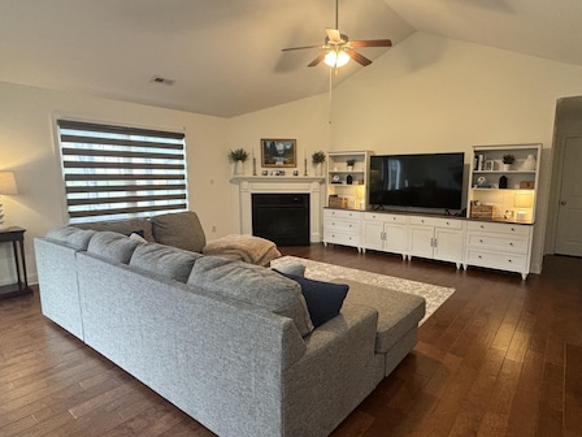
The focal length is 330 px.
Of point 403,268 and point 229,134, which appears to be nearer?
point 403,268

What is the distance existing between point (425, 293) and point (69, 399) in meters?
3.37

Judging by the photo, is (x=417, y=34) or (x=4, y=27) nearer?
(x=4, y=27)

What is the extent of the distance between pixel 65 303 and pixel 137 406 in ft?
4.56

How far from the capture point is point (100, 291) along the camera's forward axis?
2.50 m

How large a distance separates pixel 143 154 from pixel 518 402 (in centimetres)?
571

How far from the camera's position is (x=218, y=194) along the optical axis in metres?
6.67

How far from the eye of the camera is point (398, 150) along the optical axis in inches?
225

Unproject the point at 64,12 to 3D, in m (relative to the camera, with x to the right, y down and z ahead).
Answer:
(-1.99, -1.83, 3.20)

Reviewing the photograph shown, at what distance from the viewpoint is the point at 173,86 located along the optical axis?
16.3 ft

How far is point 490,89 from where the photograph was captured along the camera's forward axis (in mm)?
4645

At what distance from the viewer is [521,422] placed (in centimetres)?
175

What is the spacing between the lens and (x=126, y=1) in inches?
126

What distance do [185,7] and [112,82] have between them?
176 centimetres

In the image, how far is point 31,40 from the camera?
353 centimetres

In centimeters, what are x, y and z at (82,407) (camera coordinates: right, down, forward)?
(-124, 114, 211)

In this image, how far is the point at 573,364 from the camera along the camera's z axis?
88.8 inches

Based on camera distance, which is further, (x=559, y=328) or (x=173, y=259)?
(x=559, y=328)

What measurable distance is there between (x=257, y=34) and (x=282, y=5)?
0.52 m

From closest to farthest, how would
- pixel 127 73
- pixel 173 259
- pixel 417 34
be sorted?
pixel 173 259 < pixel 127 73 < pixel 417 34

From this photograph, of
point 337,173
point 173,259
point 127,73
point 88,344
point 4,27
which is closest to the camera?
point 173,259

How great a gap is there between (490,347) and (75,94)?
5.72 metres

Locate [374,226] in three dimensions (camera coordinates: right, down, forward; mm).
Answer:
(1481, 146, 5640)
